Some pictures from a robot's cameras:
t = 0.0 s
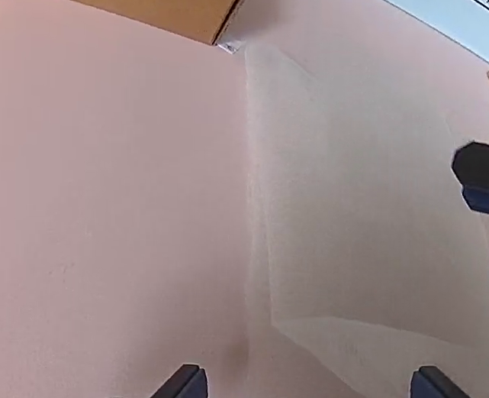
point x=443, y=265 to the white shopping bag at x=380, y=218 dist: 5 cm
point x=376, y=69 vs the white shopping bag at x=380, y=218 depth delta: 12 cm
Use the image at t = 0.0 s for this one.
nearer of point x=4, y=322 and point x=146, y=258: Point x=4, y=322
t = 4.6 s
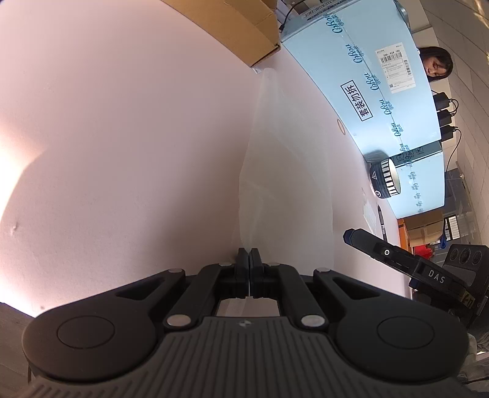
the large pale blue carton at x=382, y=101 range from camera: 48 cm
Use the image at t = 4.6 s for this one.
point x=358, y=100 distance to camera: 50 cm
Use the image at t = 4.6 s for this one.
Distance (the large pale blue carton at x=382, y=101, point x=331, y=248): 44 cm
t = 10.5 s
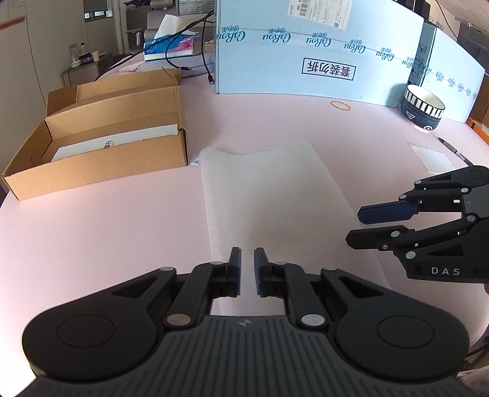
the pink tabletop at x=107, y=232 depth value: 20 cm
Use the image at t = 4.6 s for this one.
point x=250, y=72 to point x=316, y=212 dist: 20 cm
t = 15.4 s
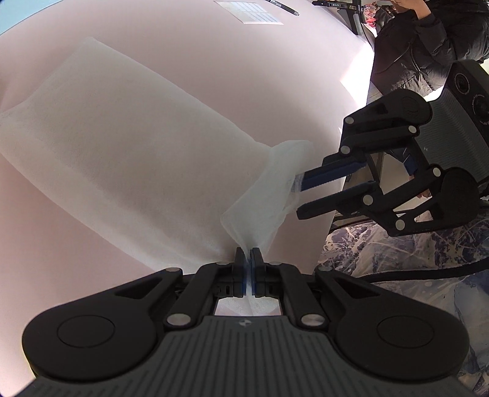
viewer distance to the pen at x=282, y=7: 40 cm
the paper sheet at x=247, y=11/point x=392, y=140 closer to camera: Point x=392, y=140
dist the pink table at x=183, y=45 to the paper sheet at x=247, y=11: 21 cm
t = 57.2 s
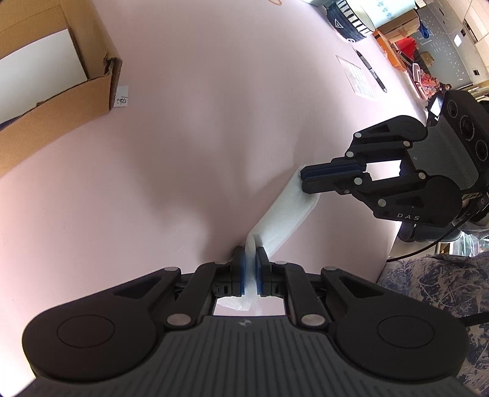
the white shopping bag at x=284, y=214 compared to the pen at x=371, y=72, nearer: The white shopping bag
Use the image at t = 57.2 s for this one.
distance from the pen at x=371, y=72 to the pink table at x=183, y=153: 56 cm
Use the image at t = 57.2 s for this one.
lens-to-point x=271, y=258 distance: 18 cm
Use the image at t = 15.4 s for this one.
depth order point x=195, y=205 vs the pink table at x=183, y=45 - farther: The pink table at x=183, y=45
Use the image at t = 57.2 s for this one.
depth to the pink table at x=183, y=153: 15 cm
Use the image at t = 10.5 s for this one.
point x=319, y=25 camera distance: 33 cm
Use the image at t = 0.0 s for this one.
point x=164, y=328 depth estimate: 20 cm
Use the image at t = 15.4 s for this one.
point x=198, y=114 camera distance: 19 cm
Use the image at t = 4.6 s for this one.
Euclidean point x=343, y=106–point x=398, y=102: 16 cm
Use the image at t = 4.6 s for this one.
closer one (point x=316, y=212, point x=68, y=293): Point x=68, y=293
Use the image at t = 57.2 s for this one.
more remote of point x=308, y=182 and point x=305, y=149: Point x=305, y=149
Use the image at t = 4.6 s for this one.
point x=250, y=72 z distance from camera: 27 cm
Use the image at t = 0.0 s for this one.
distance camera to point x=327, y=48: 41 cm
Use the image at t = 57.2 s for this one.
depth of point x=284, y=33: 27 cm
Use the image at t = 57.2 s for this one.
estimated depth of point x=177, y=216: 14 cm
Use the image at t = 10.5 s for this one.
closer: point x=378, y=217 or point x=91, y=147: Point x=378, y=217
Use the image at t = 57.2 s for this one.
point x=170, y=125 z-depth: 15 cm
